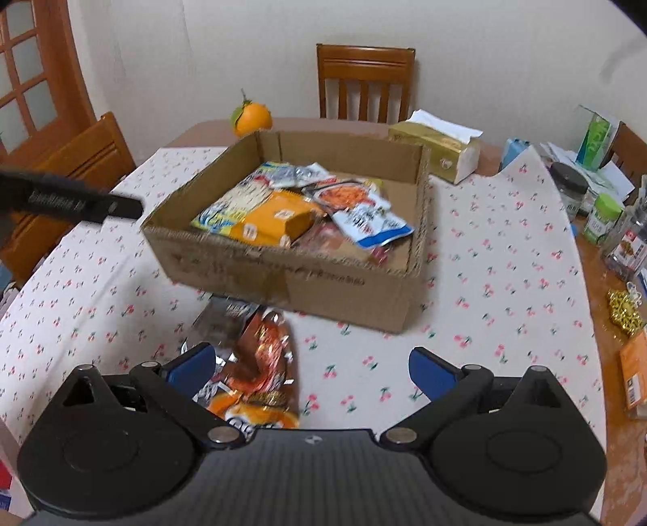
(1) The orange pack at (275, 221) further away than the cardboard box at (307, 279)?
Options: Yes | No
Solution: Yes
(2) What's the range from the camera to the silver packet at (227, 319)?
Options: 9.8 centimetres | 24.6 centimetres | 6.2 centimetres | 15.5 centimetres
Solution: 24.6 centimetres
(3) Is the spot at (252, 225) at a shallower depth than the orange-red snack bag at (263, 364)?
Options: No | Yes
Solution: No
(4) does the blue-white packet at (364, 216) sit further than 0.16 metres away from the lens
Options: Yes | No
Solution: Yes
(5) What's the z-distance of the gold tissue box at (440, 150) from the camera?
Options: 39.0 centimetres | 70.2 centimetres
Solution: 39.0 centimetres
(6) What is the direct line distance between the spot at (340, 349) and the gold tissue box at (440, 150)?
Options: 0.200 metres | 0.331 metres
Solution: 0.331 metres
